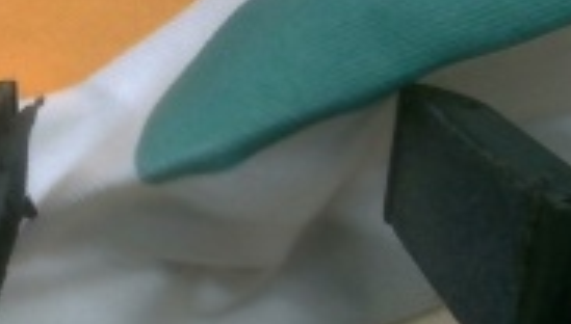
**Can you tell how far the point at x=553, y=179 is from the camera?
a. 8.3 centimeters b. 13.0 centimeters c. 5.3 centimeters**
a

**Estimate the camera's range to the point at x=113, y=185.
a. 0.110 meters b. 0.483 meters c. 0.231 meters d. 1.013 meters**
a

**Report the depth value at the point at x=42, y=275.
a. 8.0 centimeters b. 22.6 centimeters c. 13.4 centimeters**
c

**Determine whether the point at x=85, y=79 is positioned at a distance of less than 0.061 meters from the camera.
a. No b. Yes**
a

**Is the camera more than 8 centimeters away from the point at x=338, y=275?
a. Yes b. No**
a

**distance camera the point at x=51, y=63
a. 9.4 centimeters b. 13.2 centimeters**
b

